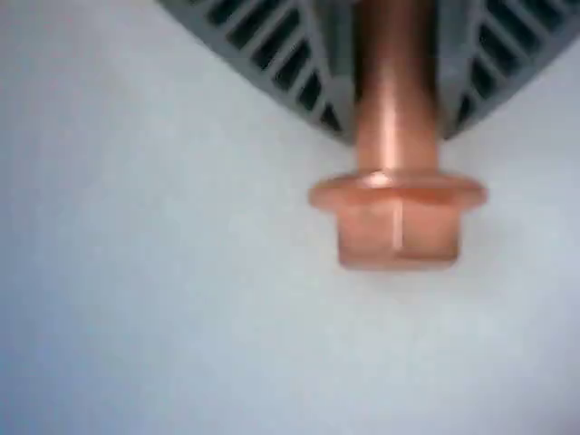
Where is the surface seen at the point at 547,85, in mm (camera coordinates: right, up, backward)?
(70, 36, -111)

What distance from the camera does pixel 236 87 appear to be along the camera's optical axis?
124 mm

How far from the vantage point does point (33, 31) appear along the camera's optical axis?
0.128 metres

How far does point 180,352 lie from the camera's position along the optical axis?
0.150m

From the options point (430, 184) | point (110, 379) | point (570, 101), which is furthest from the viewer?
point (110, 379)

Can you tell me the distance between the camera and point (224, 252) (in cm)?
13.8

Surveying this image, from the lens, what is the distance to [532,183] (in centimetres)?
11.8

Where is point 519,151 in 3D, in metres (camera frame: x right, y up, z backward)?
(0.065, 0.019, -0.116)

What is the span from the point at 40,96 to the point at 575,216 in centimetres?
16.9

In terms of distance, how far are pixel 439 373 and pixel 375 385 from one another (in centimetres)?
2.2

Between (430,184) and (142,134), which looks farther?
(142,134)

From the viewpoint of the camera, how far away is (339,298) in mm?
136

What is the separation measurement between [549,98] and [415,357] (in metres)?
0.088

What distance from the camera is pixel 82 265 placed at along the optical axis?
147 millimetres

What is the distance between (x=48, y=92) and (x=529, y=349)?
0.573 feet

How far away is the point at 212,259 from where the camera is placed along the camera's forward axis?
139mm

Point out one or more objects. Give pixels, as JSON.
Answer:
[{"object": "copper bolt", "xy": [395, 213]}]

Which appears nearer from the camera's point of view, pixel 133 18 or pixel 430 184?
pixel 430 184
